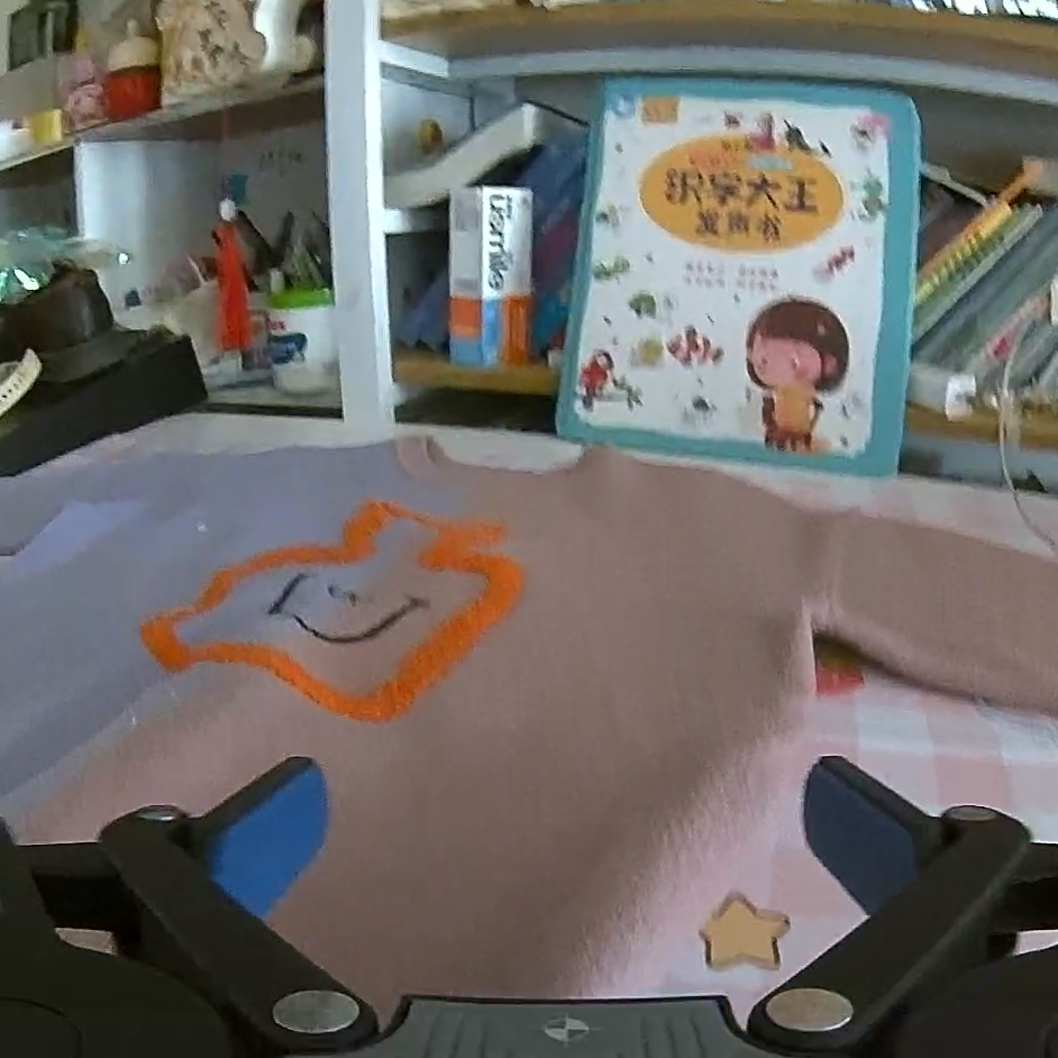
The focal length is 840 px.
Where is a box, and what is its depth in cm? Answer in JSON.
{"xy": [491, 221], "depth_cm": 60.5}
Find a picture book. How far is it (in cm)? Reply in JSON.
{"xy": [741, 318], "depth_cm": 55.6}
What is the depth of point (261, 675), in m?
0.27
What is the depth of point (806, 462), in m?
0.55
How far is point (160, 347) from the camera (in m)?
0.72
